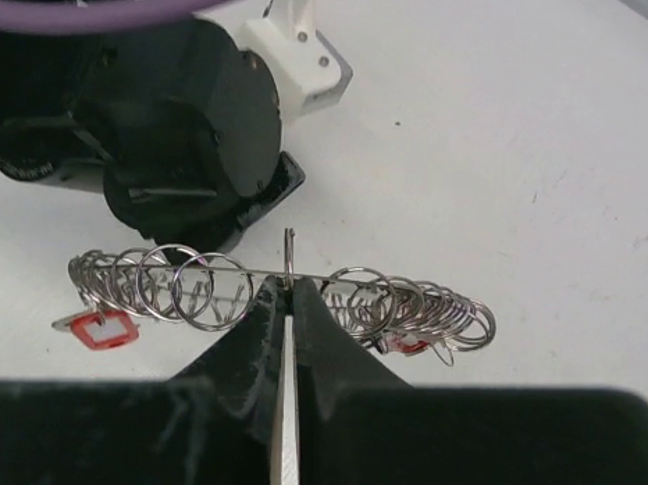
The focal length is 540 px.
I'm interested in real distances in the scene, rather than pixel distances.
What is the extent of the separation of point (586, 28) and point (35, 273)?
0.59 metres

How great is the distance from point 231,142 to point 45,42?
77mm

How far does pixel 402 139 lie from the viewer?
49.9 cm

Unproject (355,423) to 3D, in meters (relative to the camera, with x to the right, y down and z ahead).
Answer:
(0.002, 0.012, 0.035)

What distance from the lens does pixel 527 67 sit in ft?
1.81

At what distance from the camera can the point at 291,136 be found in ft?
1.58

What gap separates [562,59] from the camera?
0.56 meters

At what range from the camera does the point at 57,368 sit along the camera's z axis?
0.39 metres

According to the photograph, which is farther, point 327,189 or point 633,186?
point 633,186

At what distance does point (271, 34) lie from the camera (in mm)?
284

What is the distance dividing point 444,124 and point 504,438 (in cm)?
50.5

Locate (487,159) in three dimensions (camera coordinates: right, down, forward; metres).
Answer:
(0.151, -0.078, 0.508)

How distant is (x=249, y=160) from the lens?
214mm

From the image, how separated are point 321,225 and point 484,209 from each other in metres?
0.15

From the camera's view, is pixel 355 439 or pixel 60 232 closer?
pixel 355 439

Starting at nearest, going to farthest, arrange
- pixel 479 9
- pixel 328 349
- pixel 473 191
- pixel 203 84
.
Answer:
pixel 328 349 < pixel 203 84 < pixel 473 191 < pixel 479 9

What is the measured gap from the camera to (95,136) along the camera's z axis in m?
0.19
